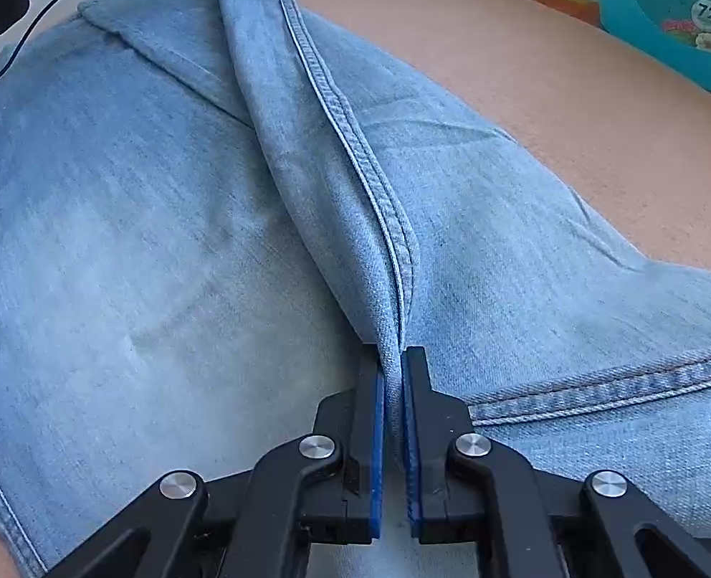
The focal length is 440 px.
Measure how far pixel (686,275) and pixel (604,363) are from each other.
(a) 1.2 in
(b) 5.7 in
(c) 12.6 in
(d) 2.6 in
(d)
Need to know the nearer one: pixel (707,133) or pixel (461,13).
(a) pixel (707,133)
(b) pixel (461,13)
(a)
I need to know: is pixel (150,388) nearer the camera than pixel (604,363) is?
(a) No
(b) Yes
(a)
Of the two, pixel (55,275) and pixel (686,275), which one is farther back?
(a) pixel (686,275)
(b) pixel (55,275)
(b)
